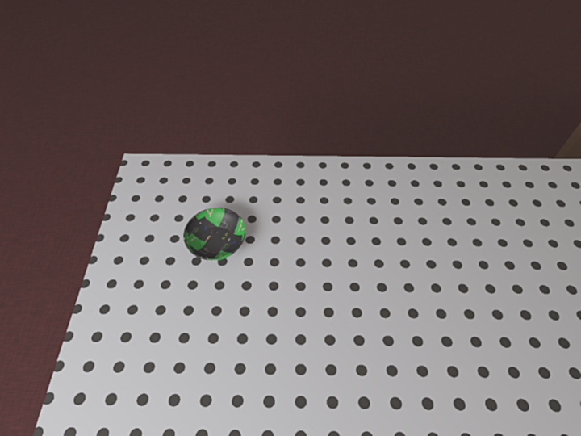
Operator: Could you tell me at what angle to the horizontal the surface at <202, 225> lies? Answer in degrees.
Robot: 34 degrees
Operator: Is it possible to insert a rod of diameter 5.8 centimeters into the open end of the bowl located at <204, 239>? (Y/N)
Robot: Y
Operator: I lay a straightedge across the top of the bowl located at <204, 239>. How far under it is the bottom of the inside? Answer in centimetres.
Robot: 2.0 centimeters
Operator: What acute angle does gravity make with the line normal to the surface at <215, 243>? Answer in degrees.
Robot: 0 degrees
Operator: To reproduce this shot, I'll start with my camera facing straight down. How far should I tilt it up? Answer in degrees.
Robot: 35 degrees
